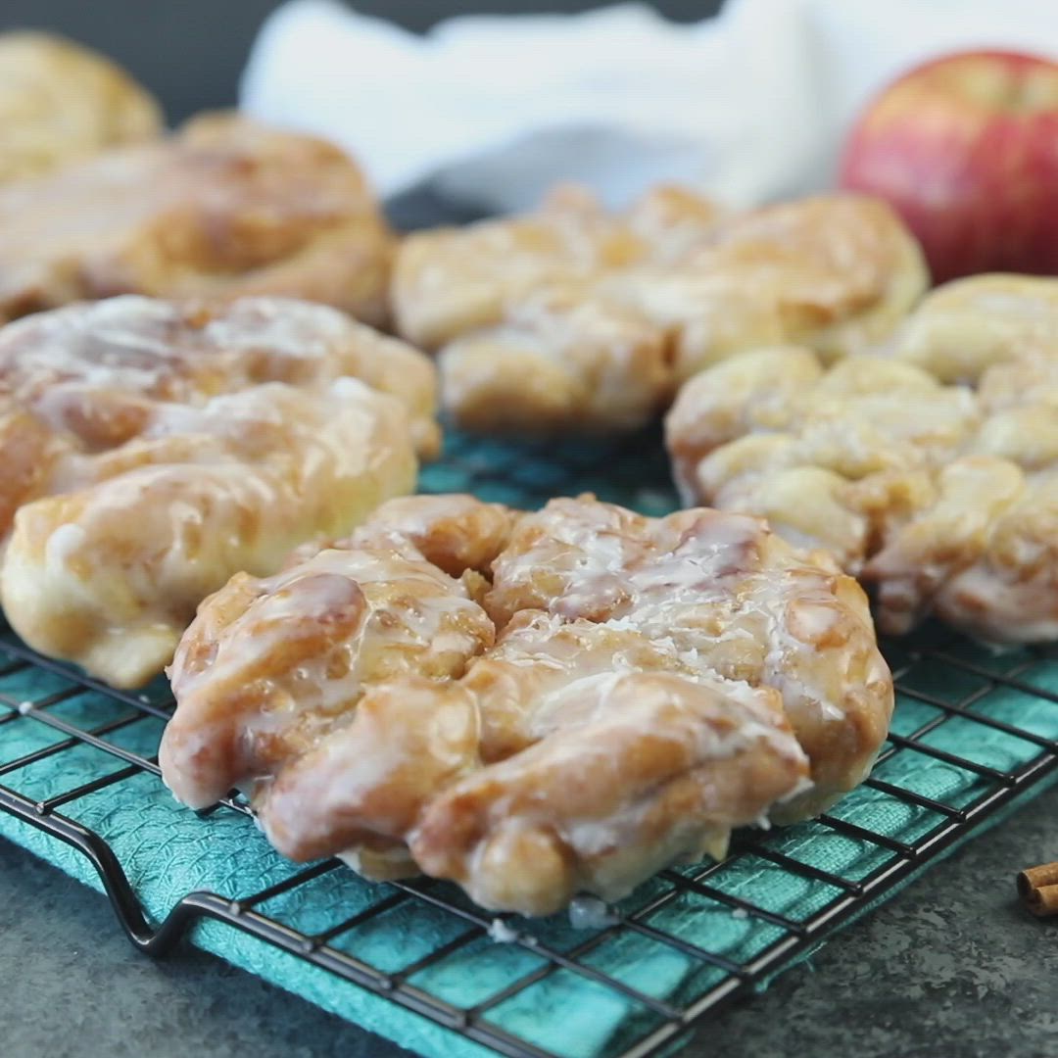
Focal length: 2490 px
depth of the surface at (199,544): 0.42 m.
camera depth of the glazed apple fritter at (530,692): 0.36 m.
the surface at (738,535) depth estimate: 0.40 m.
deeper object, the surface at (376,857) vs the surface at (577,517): The surface at (577,517).
